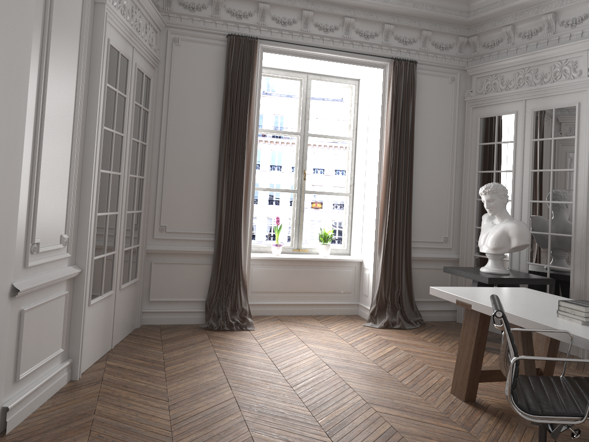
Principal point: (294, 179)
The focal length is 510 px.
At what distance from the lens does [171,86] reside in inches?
213

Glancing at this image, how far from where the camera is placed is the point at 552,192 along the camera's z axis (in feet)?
17.4

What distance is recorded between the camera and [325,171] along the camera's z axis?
375 inches

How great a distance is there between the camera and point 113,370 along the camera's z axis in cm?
386

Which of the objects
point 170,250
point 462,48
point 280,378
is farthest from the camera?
point 462,48

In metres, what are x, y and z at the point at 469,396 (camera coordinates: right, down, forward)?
(1.24, 1.55, 3.62)

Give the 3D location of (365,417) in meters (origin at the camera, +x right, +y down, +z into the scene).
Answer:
(0.46, 1.53, 3.27)

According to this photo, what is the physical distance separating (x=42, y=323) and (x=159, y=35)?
123 inches

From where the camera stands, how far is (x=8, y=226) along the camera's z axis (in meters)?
2.65

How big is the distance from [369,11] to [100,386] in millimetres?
4735

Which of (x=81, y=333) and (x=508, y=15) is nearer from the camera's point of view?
(x=81, y=333)

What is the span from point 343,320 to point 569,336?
346 centimetres

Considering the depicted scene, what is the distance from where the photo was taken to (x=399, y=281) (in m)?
5.88

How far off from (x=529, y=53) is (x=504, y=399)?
3.66m

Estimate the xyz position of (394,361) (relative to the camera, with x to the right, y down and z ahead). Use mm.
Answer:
(888, 1603, 4496)

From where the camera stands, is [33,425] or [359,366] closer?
[33,425]

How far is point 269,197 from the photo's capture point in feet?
30.6

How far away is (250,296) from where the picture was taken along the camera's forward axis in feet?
19.5

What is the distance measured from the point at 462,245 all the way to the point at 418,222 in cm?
61

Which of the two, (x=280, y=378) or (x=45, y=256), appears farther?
(x=280, y=378)

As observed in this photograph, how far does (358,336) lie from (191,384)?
2.12 m

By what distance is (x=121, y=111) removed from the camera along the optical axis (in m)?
4.29

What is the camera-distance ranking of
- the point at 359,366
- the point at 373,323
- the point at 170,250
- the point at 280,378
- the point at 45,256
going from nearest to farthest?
the point at 45,256 < the point at 280,378 < the point at 359,366 < the point at 170,250 < the point at 373,323
